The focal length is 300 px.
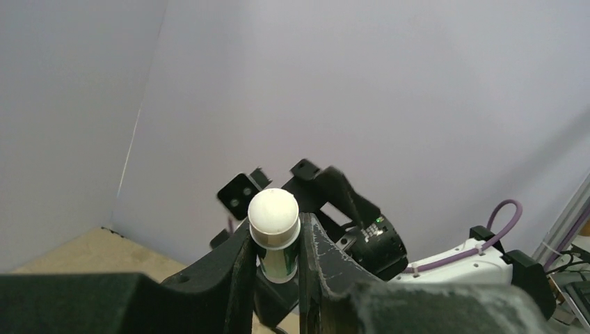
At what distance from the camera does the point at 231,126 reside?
28.96 inches

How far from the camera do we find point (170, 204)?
803 millimetres

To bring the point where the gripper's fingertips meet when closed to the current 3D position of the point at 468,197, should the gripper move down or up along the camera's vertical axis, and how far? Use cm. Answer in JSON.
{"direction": "down", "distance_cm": 4.2}

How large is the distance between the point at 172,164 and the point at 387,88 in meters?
0.568

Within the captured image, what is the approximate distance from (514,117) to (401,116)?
0.239m

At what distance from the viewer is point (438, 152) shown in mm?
680

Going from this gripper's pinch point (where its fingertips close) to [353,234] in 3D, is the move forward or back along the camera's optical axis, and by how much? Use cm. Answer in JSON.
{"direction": "forward", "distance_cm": 12.6}

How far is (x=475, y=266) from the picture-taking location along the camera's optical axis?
35.5 cm

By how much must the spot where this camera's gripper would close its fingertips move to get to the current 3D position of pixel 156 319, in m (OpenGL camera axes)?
(-0.010, 0.005, 0.110)

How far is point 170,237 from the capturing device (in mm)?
822

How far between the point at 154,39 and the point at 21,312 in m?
0.827

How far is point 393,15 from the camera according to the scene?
632 millimetres

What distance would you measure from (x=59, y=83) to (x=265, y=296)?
1.835 ft

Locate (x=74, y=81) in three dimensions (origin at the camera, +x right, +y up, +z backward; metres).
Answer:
(-0.419, 0.163, -0.549)

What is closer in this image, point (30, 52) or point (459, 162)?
point (30, 52)

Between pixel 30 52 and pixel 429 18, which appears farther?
pixel 429 18

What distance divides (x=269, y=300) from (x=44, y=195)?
0.605 metres

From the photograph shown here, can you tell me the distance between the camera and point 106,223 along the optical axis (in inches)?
32.43

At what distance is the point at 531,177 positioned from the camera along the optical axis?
2.183ft

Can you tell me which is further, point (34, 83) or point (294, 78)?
point (294, 78)

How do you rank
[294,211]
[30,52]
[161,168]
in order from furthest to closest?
[161,168], [30,52], [294,211]

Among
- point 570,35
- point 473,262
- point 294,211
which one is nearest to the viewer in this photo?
point 294,211

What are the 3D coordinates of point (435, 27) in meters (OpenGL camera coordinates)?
(0.286, 0.300, -0.626)

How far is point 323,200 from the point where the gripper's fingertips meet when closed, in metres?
0.134

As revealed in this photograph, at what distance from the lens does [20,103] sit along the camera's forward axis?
47.2 cm

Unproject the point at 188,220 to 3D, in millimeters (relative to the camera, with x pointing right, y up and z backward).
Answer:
(-298, -136, -803)

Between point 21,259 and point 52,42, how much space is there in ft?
1.413
